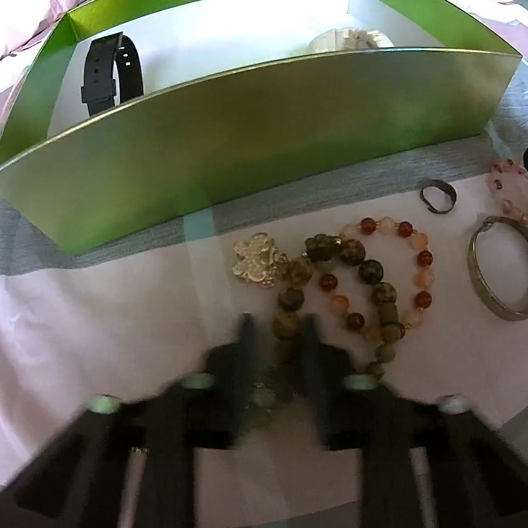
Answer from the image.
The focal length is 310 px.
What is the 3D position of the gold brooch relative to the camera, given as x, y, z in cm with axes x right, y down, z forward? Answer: (-0.9, 0.6, 13.8)
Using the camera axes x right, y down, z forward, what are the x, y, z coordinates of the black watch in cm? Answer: (-9.0, -9.4, 13.0)
